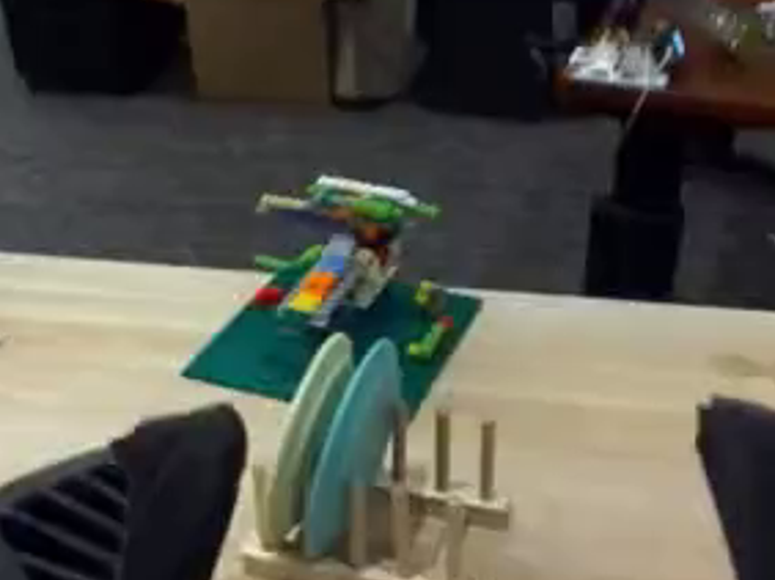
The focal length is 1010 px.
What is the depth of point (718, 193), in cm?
286.0
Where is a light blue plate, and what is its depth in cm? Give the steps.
Pixel: (358, 432)
Edge pixels: (314, 556), (391, 341)
Apparent size = √((391 − 314)² + (556 − 341)²) = 228 px
Real size ≈ 11.3 cm
Distance from the camera = focal length × real size / apparent size = 1010 × 11.3 / 228 = 50.1 cm
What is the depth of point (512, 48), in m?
3.21
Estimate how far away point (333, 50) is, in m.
3.26
